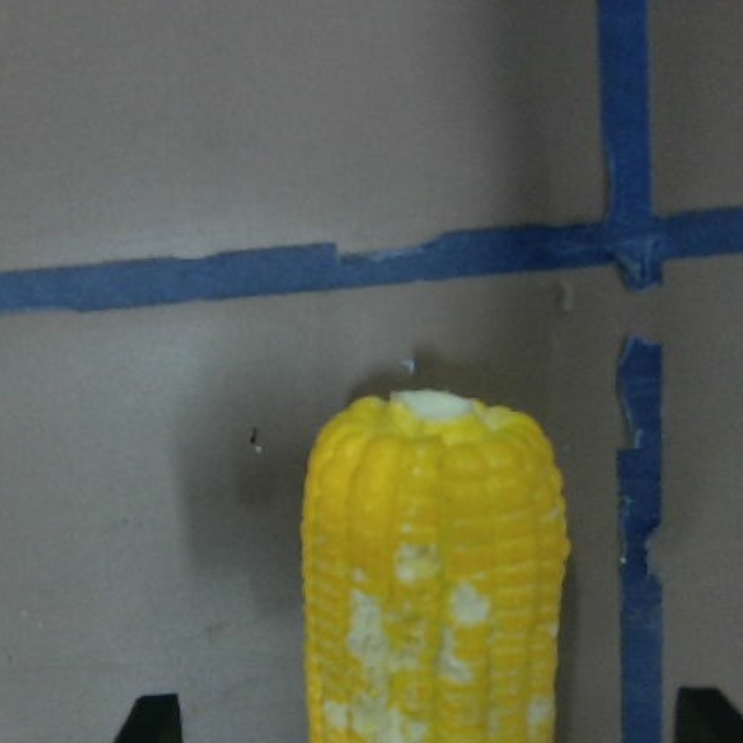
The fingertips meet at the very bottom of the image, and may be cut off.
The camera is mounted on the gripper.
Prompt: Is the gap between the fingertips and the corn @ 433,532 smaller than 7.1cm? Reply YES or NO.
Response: YES

